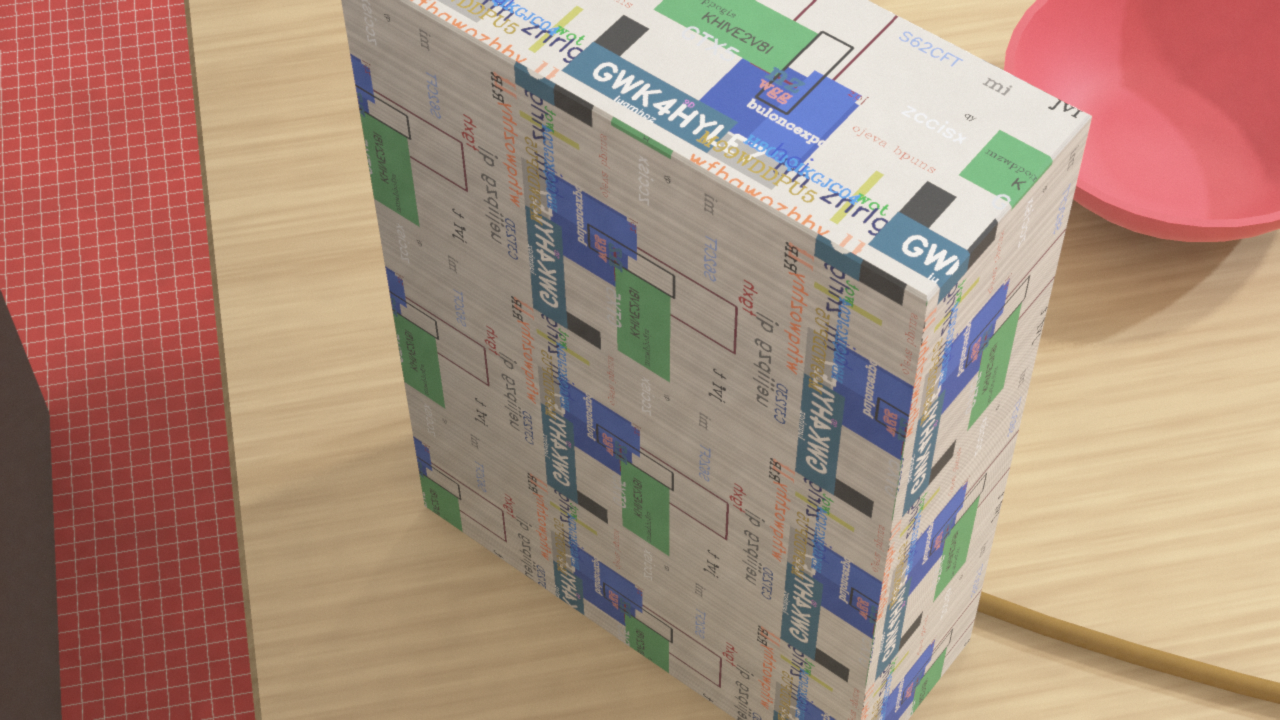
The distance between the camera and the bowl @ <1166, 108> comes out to 720 mm.
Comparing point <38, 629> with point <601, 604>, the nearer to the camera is point <601, 604>.
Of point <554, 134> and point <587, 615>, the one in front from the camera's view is point <554, 134>.
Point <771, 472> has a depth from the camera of 486 mm.
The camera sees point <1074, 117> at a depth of 431 mm.
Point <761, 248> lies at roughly 428 mm from the camera.
